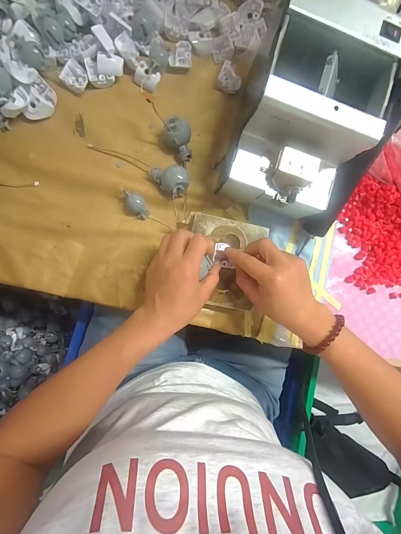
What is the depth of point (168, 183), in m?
0.35
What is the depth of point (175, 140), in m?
0.34
